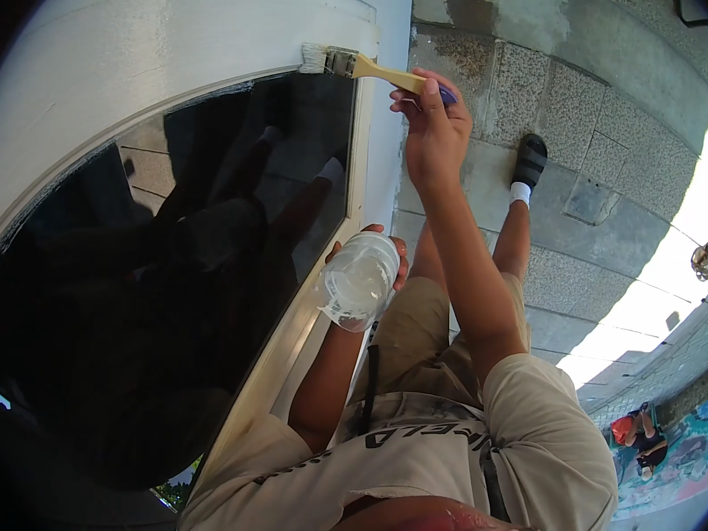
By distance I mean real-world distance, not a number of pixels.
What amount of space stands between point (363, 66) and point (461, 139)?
0.413 feet

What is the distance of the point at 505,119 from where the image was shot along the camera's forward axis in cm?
77.0

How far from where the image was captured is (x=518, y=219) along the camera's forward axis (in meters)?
0.759

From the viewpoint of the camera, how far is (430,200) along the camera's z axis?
306mm

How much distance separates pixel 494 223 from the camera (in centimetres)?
107.8

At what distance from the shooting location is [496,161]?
88.8cm

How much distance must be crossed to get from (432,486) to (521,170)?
1010 mm

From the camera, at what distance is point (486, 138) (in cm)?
84.7

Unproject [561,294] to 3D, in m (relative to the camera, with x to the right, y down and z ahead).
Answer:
(1.128, 0.163, 1.163)

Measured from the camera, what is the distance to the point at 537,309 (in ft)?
4.179

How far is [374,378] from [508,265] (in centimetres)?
46.4

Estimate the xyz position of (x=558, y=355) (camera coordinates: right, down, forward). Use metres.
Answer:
(1.471, 0.663, 1.486)

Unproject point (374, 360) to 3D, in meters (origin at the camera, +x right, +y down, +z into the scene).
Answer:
(0.041, 0.196, 0.536)

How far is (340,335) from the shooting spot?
1.423ft

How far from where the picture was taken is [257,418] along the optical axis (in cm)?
35.8

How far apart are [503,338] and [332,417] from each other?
0.311 meters
